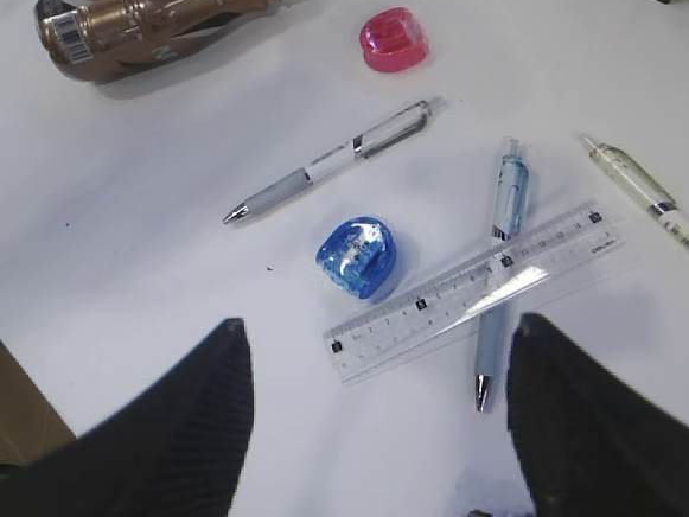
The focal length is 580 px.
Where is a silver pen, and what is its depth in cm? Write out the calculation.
Location: (407, 122)
Endpoints: (224, 223), (444, 102)
Size in the image = √((444 - 224)² + (223 - 102)²) = 251 px
Physical size ≈ 15.1 cm
Distance = focal length · physical size / size in the image = 580 · 15.1 / 251 = 34.9 cm
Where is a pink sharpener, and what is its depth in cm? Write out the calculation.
Location: (394, 39)
Endpoints: (364, 56), (421, 27)
Size in the image = √((421 - 364)² + (56 - 27)²) = 64 px
Physical size ≈ 4.0 cm
Distance = focal length · physical size / size in the image = 580 · 4.0 / 64 = 36.2 cm
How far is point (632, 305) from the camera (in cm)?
29.3
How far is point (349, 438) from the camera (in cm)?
28.8
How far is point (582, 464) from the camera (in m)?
0.083
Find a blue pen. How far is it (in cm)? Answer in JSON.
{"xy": [512, 176], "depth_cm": 32.3}
